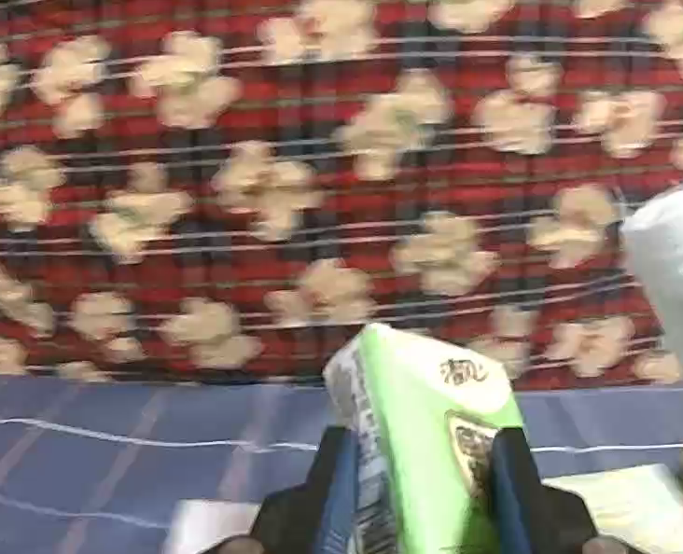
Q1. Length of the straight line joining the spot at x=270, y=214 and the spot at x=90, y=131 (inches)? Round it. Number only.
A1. 6

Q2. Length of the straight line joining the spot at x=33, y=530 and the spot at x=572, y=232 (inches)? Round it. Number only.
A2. 18

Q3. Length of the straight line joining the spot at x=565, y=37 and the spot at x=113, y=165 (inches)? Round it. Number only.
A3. 14

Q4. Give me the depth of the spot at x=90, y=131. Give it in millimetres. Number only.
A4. 402

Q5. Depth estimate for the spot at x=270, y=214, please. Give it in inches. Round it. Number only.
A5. 17

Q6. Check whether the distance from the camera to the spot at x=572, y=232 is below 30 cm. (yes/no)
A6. No

